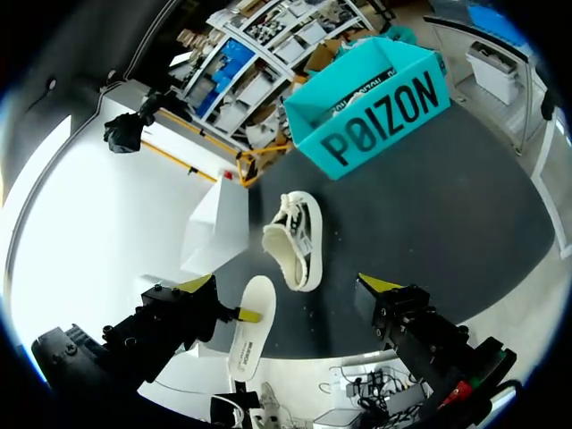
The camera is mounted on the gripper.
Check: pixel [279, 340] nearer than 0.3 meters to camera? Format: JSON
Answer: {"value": false}
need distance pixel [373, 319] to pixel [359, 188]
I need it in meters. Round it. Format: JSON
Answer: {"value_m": 0.38}
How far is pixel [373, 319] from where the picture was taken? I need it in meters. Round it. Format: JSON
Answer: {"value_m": 0.07}
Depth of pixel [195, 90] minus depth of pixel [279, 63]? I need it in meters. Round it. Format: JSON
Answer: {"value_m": 0.53}
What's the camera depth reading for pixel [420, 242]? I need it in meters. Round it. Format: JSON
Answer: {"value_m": 0.27}
